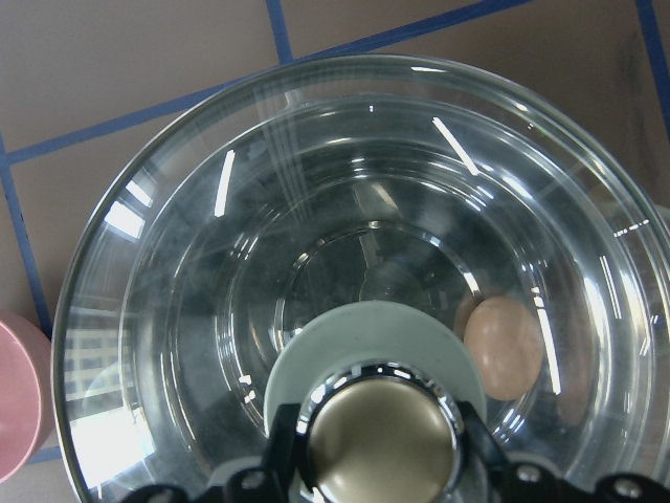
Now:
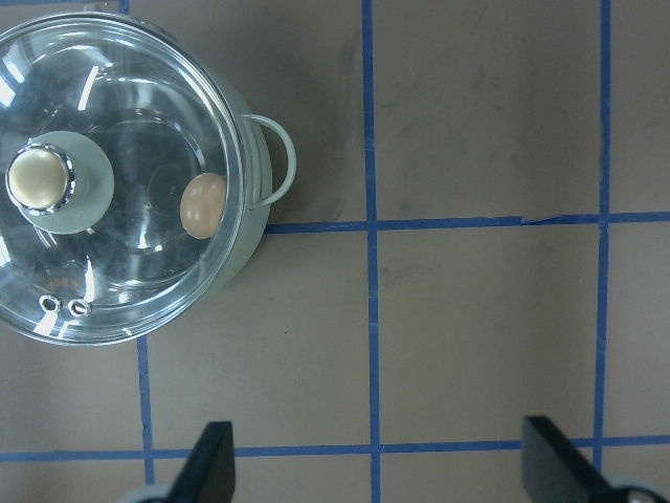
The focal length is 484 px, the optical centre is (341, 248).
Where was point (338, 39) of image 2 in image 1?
[609, 49]
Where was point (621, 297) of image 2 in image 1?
out of view
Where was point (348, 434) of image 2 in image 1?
out of view
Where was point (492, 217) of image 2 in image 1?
out of view
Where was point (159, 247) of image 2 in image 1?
hidden
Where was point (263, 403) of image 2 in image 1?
out of view
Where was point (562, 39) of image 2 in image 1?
out of view
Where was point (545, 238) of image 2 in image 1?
out of view
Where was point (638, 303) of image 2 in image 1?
out of view
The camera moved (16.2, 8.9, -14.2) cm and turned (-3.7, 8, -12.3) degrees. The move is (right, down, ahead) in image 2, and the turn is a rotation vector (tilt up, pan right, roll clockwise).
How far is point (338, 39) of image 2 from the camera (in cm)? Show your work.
Same point in image 1: (609, 49)
Lens distortion: small
Corrected for the turn = (609, 49) rotated by (3.7, -8, 12.3) degrees = (569, 80)
Shift in x = 569 - 338 = 231 px
Pixels from centre = 569 - 341 = 228 px
Depth = (focal length · move right - pixels from centre · move ahead) / shift = (484 · 16.2 - 228 · (-14.2)) / 231 = (7840.8 - (-3237.6)) / 231 = 11078.4 / 231 = 48.0 cm
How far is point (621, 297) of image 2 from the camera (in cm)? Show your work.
Same point in image 1: out of view, so can't triangulate
Depth ≈ 49.7 cm
